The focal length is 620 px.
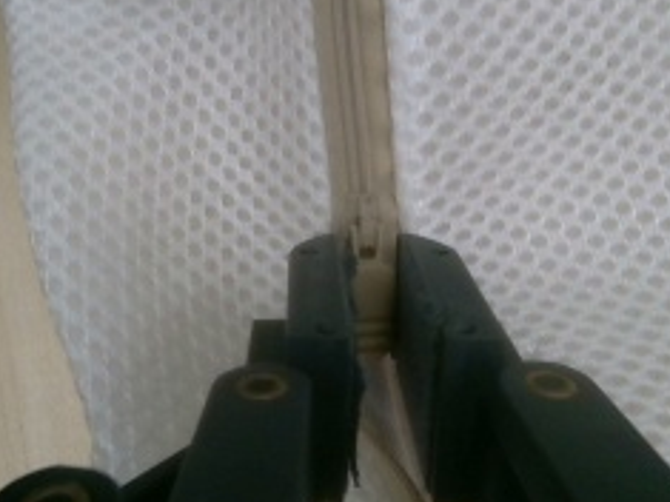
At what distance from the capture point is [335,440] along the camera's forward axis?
0.238 ft

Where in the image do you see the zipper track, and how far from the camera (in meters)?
[354,72], 0.101 meters

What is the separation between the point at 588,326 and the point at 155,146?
0.08 meters

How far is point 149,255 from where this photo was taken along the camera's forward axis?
0.344 feet

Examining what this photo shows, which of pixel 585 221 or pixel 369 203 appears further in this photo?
pixel 585 221

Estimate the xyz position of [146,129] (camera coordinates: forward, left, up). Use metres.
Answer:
(0.125, 0.039, 0.025)

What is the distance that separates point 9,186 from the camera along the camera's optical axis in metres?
0.14

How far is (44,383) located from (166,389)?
1.55 inches

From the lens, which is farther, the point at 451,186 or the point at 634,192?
the point at 634,192

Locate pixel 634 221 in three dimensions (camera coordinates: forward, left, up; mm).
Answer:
(128, -61, 6)

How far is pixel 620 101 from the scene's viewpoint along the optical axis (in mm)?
131

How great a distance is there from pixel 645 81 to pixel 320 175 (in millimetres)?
78

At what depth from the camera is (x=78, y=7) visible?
130mm

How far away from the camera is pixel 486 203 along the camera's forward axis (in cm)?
10.6

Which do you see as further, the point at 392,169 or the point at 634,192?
the point at 634,192

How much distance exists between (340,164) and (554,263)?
4.2 centimetres

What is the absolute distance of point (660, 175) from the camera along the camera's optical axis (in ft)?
0.42

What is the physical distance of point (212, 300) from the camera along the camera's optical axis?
0.10 m
